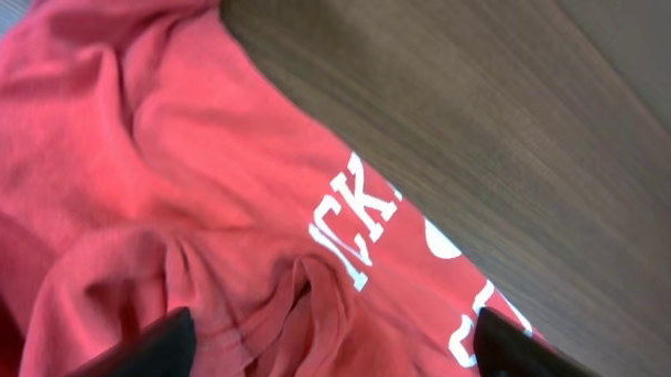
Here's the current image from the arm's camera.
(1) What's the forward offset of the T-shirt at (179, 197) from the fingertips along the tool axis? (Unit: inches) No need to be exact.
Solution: 3 in
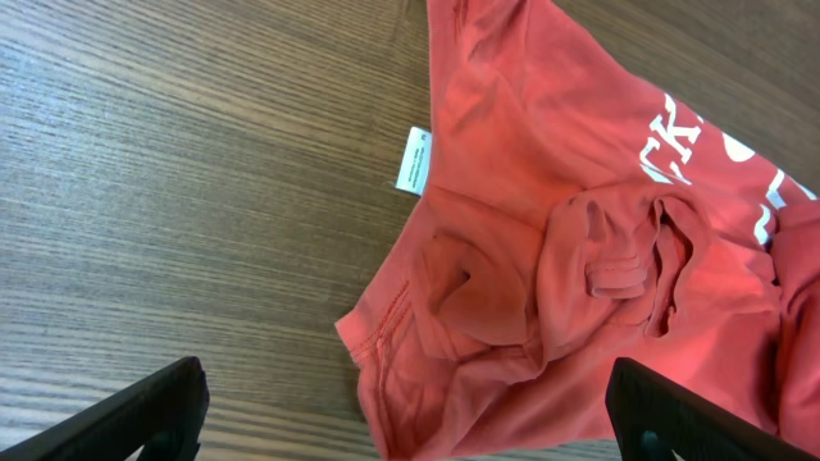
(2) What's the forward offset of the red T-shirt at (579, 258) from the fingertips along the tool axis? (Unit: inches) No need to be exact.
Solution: 5 in
